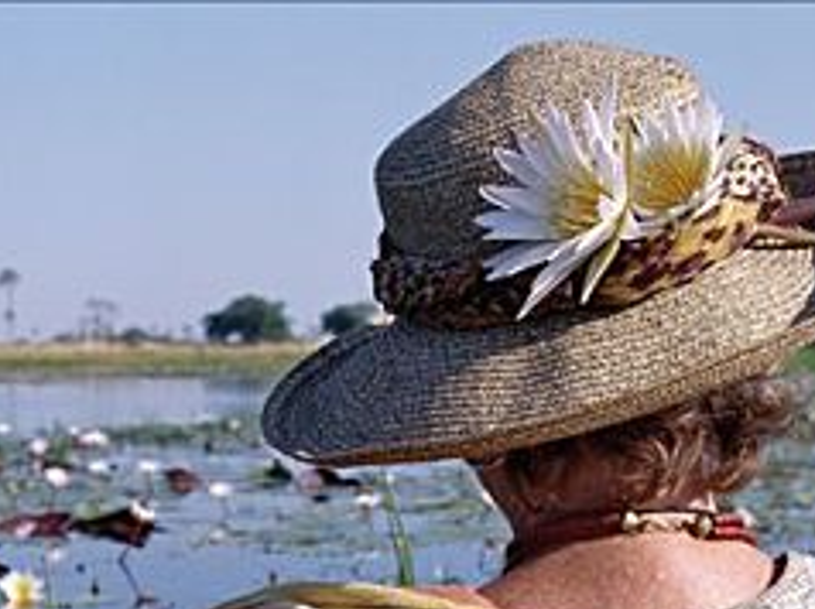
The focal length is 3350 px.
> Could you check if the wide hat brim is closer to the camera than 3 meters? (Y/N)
Y
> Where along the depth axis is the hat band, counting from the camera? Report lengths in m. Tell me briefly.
It's 1.79 meters away.
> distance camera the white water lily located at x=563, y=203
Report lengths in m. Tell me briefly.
I'd say 1.76 meters.
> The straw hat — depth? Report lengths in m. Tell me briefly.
1.79 meters from the camera.
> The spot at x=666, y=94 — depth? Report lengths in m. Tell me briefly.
About 1.83 meters.
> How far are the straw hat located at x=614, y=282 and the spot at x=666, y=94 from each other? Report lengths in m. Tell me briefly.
It's about 0.12 meters.
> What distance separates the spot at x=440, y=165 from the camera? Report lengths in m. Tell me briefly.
Roughly 1.83 meters.
